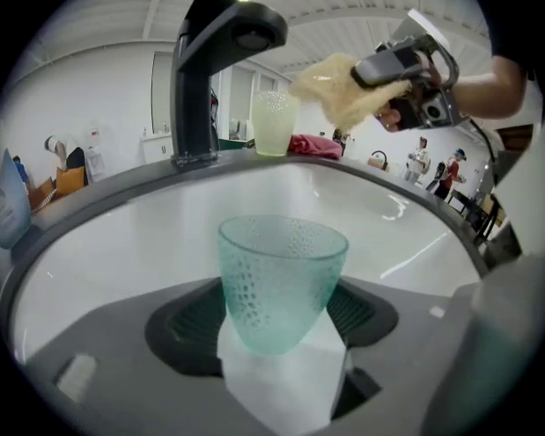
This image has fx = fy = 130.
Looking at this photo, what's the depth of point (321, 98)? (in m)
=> I'd say 0.069 meters.
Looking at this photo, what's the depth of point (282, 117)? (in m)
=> I'd say 0.169 meters.
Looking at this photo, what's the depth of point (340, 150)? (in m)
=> I'd say 0.286 meters.
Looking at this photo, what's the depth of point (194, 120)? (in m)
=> I'd say 0.112 meters.
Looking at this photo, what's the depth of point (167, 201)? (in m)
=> I'd say 0.103 meters.
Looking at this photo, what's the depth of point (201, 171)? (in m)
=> I'd say 0.122 meters.
